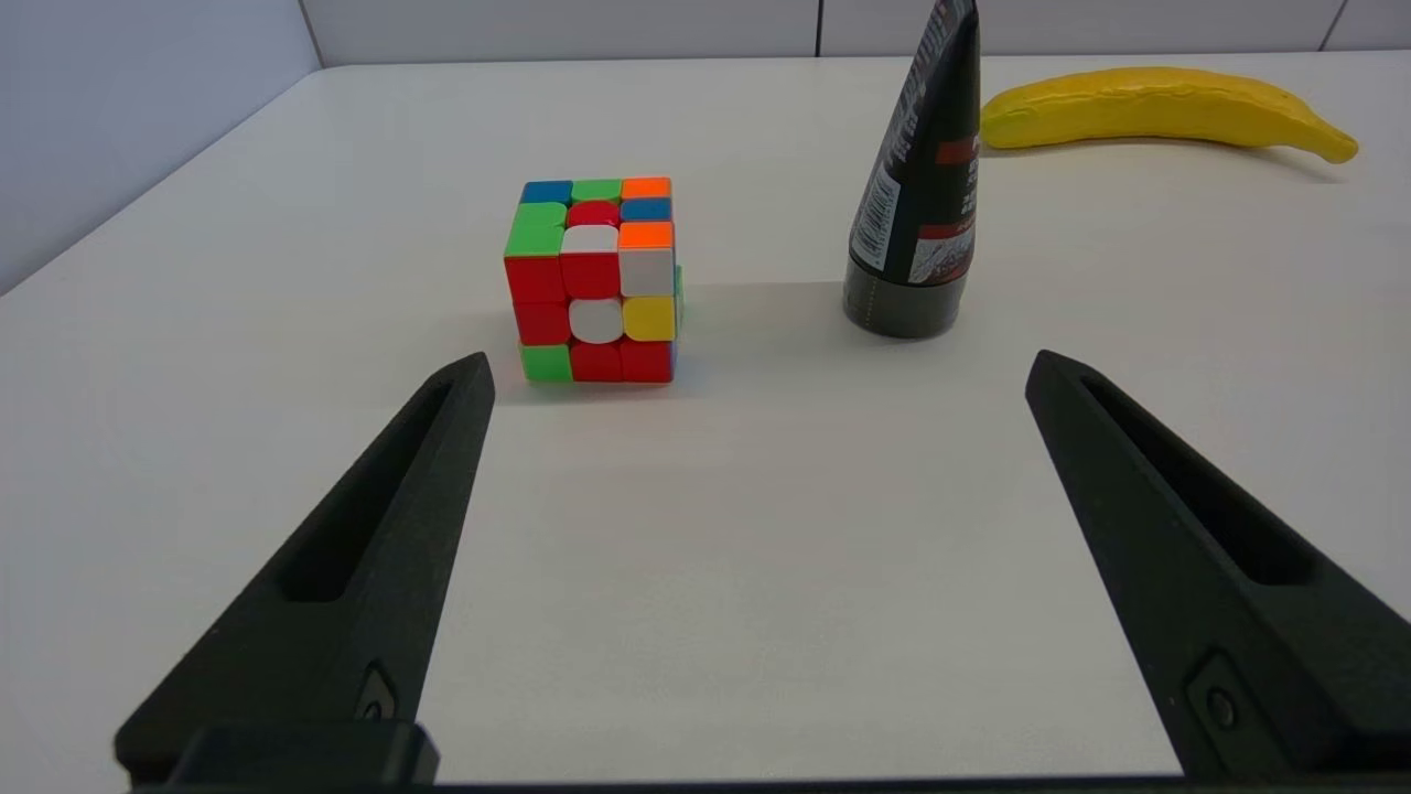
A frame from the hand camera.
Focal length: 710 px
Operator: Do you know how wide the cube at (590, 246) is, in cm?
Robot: around 5.7 centimetres
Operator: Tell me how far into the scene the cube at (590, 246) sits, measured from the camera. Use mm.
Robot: around 233 millimetres
